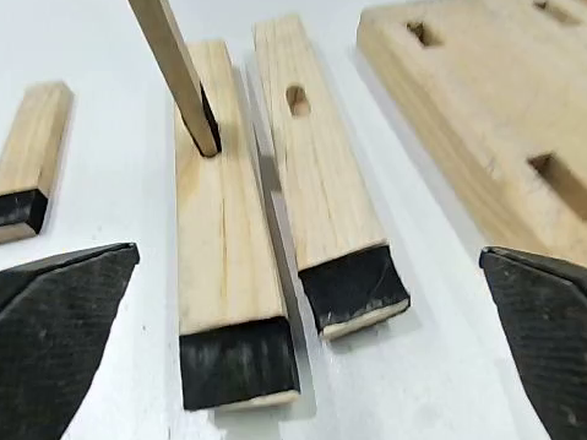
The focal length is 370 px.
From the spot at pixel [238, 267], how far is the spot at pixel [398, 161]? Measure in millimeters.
about 113 mm
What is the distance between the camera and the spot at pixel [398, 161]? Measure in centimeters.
about 20.4 cm
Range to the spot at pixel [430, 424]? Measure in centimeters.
about 12.1 cm
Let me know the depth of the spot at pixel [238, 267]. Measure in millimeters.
about 140 mm
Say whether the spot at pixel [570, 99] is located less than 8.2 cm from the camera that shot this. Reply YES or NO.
NO
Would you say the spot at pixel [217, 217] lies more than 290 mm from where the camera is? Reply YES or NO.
NO
